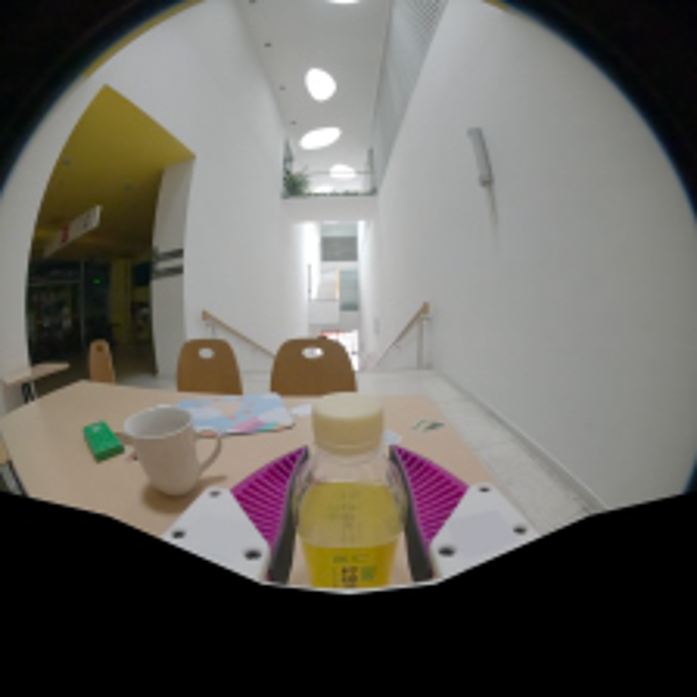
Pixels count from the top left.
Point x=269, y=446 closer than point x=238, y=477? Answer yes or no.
No.

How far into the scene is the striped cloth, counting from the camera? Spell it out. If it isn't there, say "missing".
missing

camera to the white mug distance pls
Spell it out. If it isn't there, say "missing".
Two hundred thirty millimetres.

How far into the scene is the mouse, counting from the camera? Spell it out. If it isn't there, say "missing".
missing

